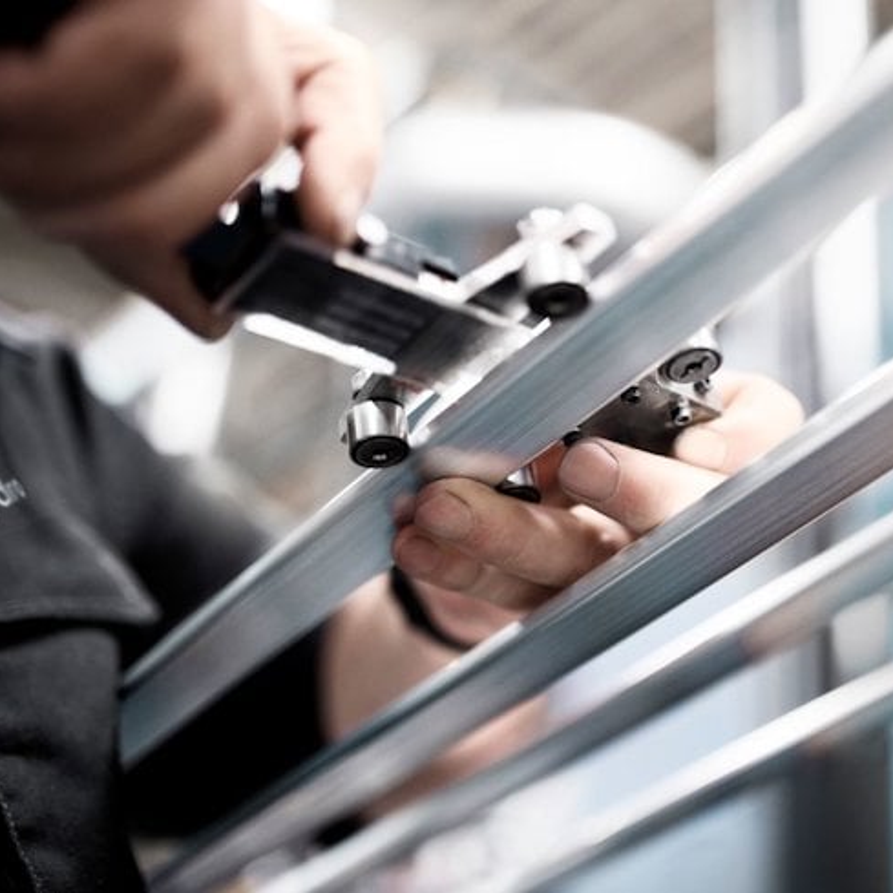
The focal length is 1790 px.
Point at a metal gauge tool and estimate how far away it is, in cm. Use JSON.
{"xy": [431, 316], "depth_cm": 47.8}
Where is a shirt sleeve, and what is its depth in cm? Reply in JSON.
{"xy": [181, 583], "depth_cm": 86.0}
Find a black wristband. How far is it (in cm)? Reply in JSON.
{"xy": [420, 612], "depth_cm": 69.6}
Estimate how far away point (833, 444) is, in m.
0.511
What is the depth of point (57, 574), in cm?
69.8
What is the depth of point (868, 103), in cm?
46.3
